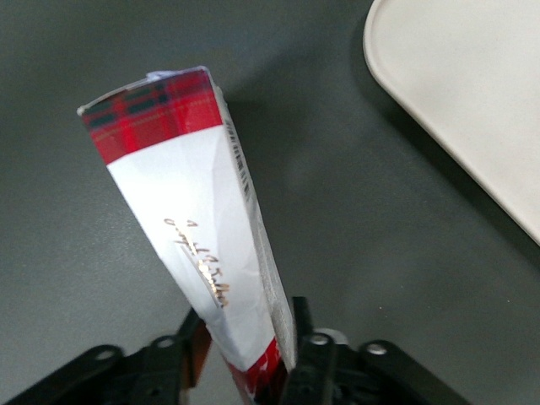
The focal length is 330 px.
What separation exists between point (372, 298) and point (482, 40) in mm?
169

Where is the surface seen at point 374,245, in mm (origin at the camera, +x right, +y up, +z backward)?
(66, -25, -212)

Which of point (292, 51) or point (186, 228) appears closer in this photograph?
point (186, 228)

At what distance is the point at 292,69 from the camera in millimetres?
189

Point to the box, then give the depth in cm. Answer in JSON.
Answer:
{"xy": [193, 219], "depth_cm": 9.5}

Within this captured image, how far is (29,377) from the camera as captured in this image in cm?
22.2

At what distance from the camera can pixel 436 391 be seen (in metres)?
0.088

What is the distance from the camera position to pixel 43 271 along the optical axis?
0.208 meters

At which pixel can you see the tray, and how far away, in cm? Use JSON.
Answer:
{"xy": [472, 93], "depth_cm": 19.4}

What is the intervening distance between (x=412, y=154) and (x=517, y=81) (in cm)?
7.3

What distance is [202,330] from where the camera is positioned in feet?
0.449

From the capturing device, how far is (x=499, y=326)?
0.227 meters

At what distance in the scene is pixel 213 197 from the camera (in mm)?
95

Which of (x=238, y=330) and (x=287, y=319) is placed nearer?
(x=238, y=330)

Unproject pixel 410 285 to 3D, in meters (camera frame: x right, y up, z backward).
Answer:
(0.093, -0.053, -0.219)

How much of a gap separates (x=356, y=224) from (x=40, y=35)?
214 mm

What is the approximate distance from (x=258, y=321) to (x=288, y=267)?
11.1 centimetres

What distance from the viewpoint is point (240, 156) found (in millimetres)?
136

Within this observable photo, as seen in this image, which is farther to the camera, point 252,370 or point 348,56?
point 348,56
